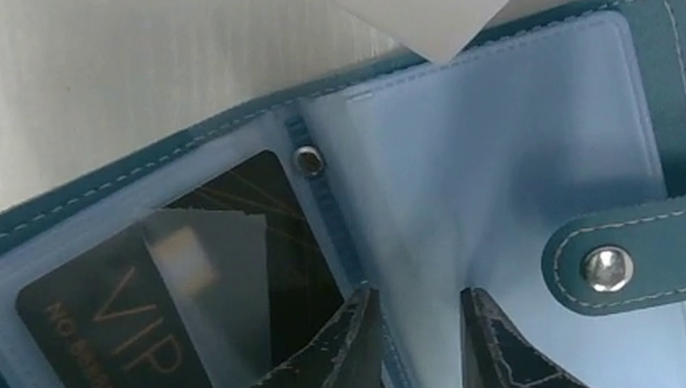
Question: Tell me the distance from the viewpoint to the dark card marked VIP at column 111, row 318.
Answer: Roughly 115 mm from the viewpoint.

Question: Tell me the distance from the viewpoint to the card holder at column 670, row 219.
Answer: Roughly 125 mm from the viewpoint.

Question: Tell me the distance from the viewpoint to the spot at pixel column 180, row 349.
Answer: Roughly 122 mm from the viewpoint.

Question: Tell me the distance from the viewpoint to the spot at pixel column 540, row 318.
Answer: Roughly 149 mm from the viewpoint.

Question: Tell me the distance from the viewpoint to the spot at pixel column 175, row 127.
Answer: Roughly 155 mm from the viewpoint.

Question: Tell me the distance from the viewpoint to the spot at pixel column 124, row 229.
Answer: Roughly 118 mm from the viewpoint.

